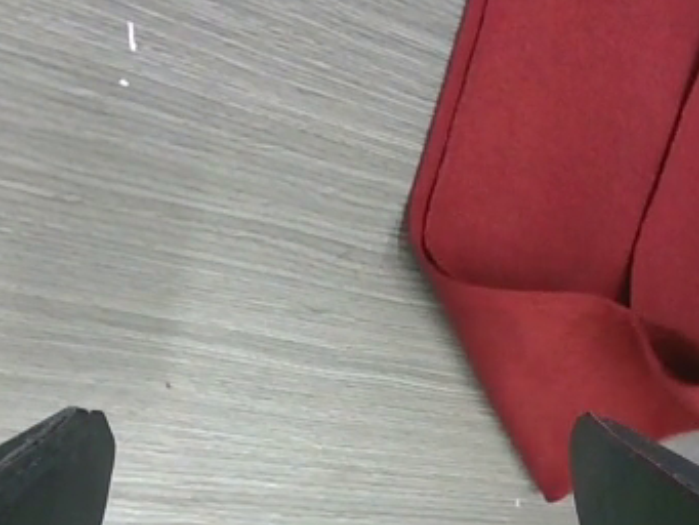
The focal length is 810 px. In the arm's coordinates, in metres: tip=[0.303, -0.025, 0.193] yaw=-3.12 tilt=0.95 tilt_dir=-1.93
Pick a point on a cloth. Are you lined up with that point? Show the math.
Cloth: at (630, 197)
Spot straight below the gripper: (126, 371)
Gap right in the image ≈ 0.259 m
Gap up in the image ≈ 0.082 m
Image right, in the arm's axes = (cos(yaw), sin(yaw)) = (cos(-3.12), sin(-3.12)) = (-1.000, -0.022)
Image up, in the arm's axes = (-sin(yaw), cos(yaw)) = (0.022, -1.000)
Move = gap right × image right + gap up × image up = 0.259 × (-1.000, -0.022) + 0.082 × (0.022, -1.000) = (-0.257, -0.088) m
Goal = tip + move = (0.303, -0.025) + (-0.257, -0.088) = (0.046, -0.113) m
Distance to move = √((-0.257)² + (-0.088)²) = 0.272 m
Lined up (within 0.02 m)? 0.272 ≥ 0.02, so no
